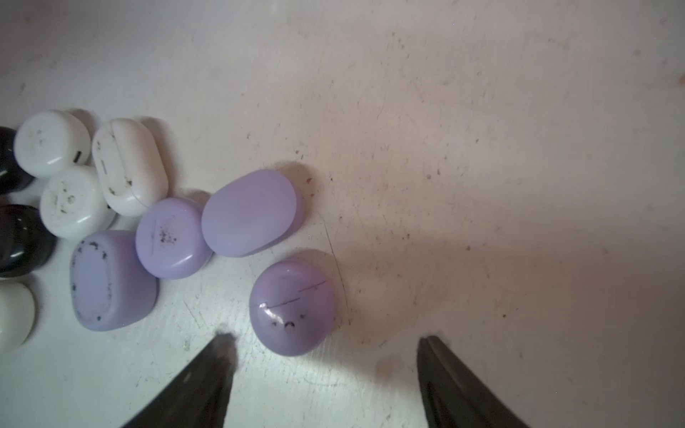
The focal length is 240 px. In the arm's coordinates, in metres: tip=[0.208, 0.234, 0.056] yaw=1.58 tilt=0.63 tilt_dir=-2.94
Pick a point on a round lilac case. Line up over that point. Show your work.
Round lilac case: at (174, 251)
Going straight down, the gripper lands at: (344, 316)
Gap right in the image ≈ -0.100 m
Gap up in the image ≈ 0.035 m
Image right, in the arm's axes = (cos(yaw), sin(yaw)) = (cos(1.58), sin(1.58)) = (-0.009, 1.000)
Image up, in the arm's axes = (-sin(yaw), cos(yaw)) = (-1.000, -0.009)
Move = gap right × image right + gap up × image up = -0.100 × (-0.009, 1.000) + 0.035 × (-1.000, -0.009) = (-0.034, -0.100) m
New position = tip + move = (0.208, 0.234) + (-0.034, -0.100) = (0.174, 0.134) m
Distance to move = √((-0.034)² + (-0.100)²) = 0.106 m
Already lined up (within 0.02 m)? 0.106 ≥ 0.02, so no
